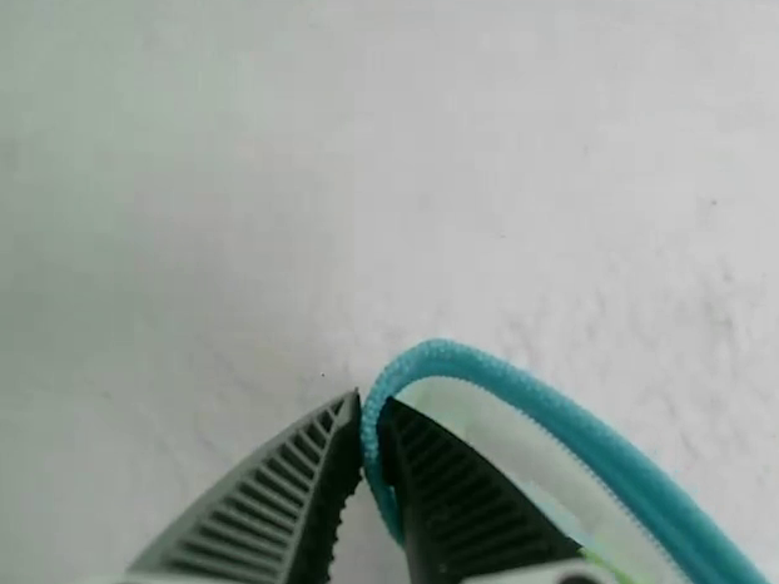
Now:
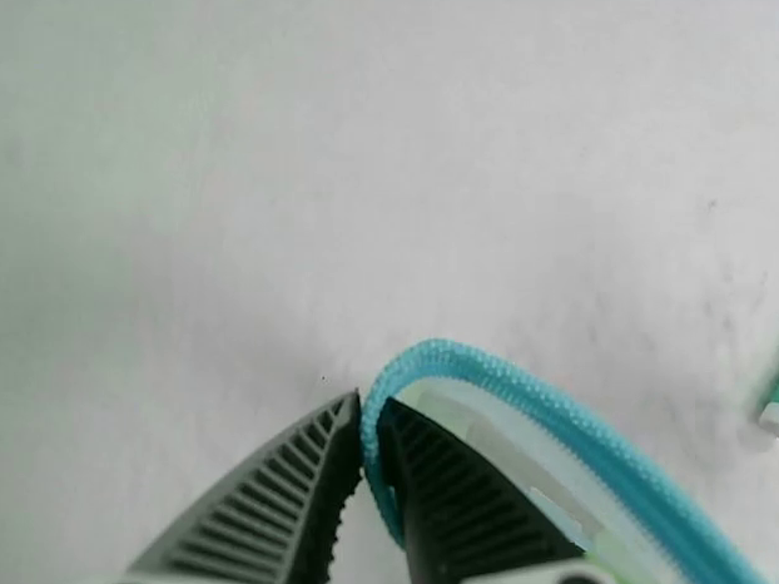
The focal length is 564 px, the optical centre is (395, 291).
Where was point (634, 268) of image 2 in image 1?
[633, 266]
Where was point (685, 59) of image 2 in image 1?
[683, 58]
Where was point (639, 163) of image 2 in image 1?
[637, 161]
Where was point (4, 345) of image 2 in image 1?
[2, 343]
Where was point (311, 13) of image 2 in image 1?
[310, 11]
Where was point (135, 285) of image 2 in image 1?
[134, 283]
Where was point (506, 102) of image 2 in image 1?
[505, 100]
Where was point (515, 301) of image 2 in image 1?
[514, 299]
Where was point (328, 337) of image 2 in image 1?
[327, 335]
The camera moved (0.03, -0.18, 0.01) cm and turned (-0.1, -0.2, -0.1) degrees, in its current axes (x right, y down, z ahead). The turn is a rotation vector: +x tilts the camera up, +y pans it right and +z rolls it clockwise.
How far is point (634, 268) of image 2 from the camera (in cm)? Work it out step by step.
In image 1: (633, 266)
Lens distortion: small
With the camera's turn undone = (633, 266) rotated by (0.1, 0.2, 0.1) degrees = (635, 265)
Parallax in y = 265 - 268 = -3 px, too small to triangulate
Estimated depth: about 32.2 cm
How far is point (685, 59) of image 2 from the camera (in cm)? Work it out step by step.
In image 1: (683, 58)
Lens distortion: small
With the camera's turn undone = (683, 58) rotated by (0.1, 0.2, 0.1) degrees = (686, 57)
Parallax in y = 57 - 59 = -2 px, too small to triangulate
Estimated depth: about 34.7 cm
